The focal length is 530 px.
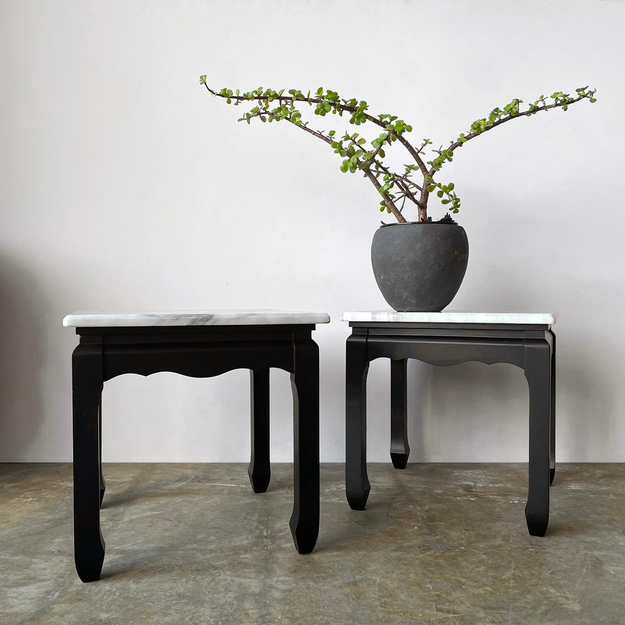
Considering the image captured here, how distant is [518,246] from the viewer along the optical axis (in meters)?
2.03

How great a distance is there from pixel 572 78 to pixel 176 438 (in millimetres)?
2011

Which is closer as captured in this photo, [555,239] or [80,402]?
[80,402]

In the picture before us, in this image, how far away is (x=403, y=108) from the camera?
2.03m

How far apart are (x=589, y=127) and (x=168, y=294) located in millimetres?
1702

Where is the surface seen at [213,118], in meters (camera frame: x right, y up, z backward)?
(-0.37, 0.73, -2.01)

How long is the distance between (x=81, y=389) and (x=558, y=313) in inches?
67.5

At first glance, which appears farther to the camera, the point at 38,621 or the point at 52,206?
the point at 52,206

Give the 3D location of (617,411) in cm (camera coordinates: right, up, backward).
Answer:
(114, -37, -200)

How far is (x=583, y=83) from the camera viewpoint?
201 centimetres

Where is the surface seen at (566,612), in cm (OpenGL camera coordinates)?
(45, -54, -96)

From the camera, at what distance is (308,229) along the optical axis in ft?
6.67

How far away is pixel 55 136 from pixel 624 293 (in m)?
2.21

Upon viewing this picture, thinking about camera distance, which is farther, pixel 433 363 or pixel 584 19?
pixel 584 19

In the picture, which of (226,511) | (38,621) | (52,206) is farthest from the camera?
(52,206)

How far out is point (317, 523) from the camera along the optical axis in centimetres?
120

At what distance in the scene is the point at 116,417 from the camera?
79.0 inches

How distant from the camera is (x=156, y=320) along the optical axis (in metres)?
1.08

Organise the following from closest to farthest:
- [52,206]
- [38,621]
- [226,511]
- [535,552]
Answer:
[38,621] → [535,552] → [226,511] → [52,206]

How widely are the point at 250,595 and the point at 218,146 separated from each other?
1547 millimetres

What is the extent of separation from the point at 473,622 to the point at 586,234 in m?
1.57

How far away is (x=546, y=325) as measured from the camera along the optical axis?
126cm

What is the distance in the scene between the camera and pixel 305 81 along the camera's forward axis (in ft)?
6.63
